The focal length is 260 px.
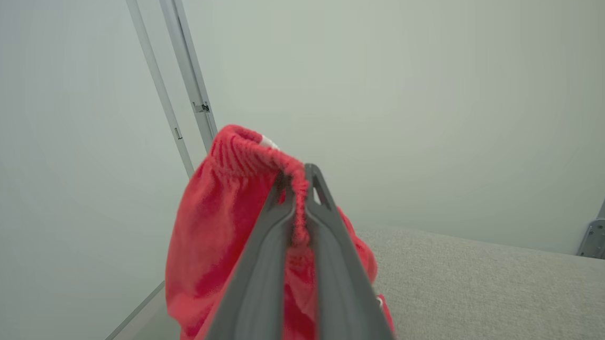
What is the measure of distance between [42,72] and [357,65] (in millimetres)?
592

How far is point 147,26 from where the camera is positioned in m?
0.581

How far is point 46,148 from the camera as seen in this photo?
0.429 meters

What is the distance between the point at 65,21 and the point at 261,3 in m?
0.382

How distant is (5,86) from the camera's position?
1.189ft

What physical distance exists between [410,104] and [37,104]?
70.3 centimetres

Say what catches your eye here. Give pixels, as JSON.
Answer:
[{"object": "garment", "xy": [216, 230]}]

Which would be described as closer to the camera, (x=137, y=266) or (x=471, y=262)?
(x=471, y=262)

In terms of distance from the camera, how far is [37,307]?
0.443m

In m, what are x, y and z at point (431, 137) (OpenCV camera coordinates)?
(0.282, -0.073, 0.576)

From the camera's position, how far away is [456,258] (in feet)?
1.119

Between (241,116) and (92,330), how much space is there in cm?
61.6

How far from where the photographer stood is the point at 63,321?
1.598 ft

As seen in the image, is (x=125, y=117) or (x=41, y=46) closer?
(x=41, y=46)

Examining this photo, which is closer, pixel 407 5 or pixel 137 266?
pixel 407 5

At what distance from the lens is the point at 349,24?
0.523 metres

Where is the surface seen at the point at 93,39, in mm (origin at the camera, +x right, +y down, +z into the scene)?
(-414, -259, 473)

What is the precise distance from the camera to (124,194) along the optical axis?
58.5cm
